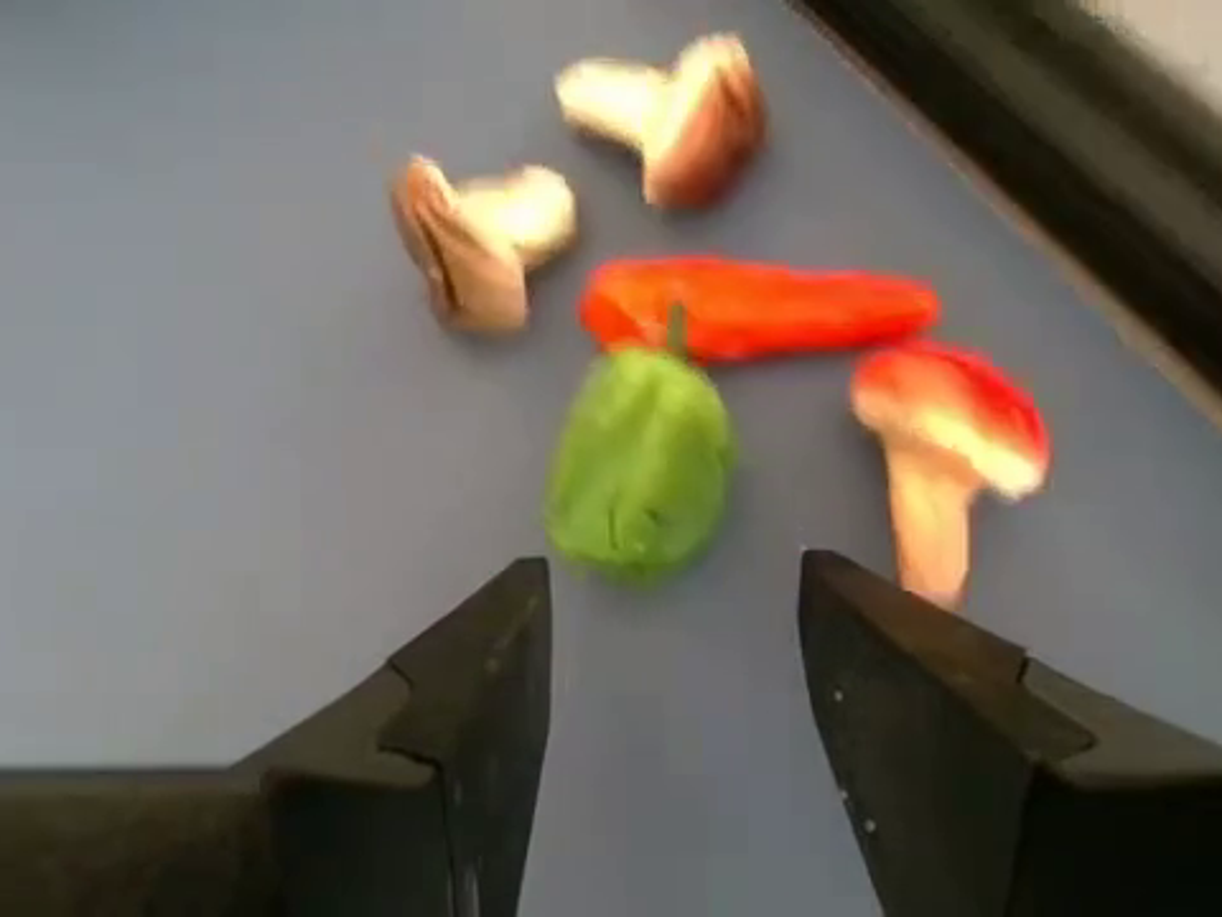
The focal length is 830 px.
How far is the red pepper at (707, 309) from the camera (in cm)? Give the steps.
Actual size ≈ 5.8 cm
Edges: (581, 309), (938, 309)
Size in the image = 938 − 581 = 357 px
Distance = focal length × actual size / size in the image = 830 × 5.8 / 357 = 13.5 cm
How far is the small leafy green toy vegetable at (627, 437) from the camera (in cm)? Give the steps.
Actual size ≈ 2.4 cm
Edges: (566, 425), (731, 458)
Size in the image = √((731 − 566)² + (458 − 425)²) = 168 px
Distance = focal length × actual size / size in the image = 830 × 2.4 / 168 = 11.9 cm
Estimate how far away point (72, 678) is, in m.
0.149
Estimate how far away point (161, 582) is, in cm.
15.1
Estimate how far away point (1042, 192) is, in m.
0.137
